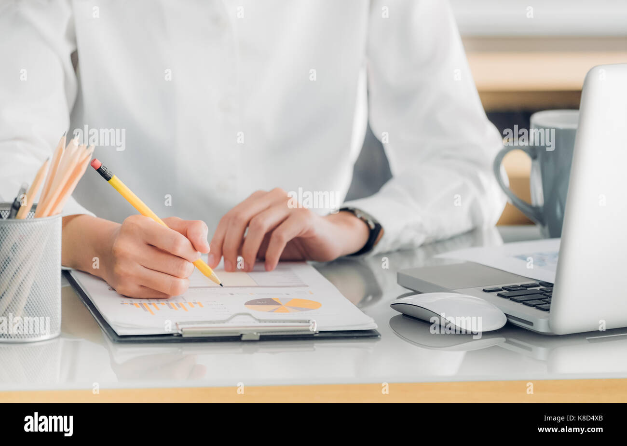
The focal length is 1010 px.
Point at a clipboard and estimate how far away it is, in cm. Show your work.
Position in the image: (225, 330)
Edge pixels: (93, 315), (378, 337)
Apparent size = sqrt((378 - 93)^2 + (337 - 315)^2) = 286 px
Actual size ≈ 21.7 cm
Distance from the camera = focal length * actual size / apparent size = 1010 * 21.7 / 286 = 76.6 cm
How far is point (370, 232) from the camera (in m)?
1.078
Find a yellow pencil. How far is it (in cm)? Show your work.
Position in the image: (144, 210)
Edge pixels: (91, 160), (222, 286)
Apparent size = sqrt((222 - 91)^2 + (286 - 160)^2) = 182 px
Actual size ≈ 15.2 cm
Distance from the camera = focal length * actual size / apparent size = 1010 * 15.2 / 182 = 84.4 cm
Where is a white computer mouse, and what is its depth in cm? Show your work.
Position in the image: (453, 311)
Edge pixels: (390, 304), (507, 320)
Apparent size = sqrt((507 - 390)^2 + (320 - 304)^2) = 118 px
Actual size ≈ 9.2 cm
Distance from the camera = focal length * actual size / apparent size = 1010 * 9.2 / 118 = 78.7 cm
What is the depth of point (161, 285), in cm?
82.8
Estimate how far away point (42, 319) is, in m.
0.753
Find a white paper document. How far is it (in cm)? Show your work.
Position in the image: (232, 299)
Edge pixels: (94, 304), (372, 319)
Apparent size = sqrt((372 - 94)^2 + (319 - 304)^2) = 278 px
Actual size ≈ 22.9 cm
Distance from the camera = focal length * actual size / apparent size = 1010 * 22.9 / 278 = 83.2 cm
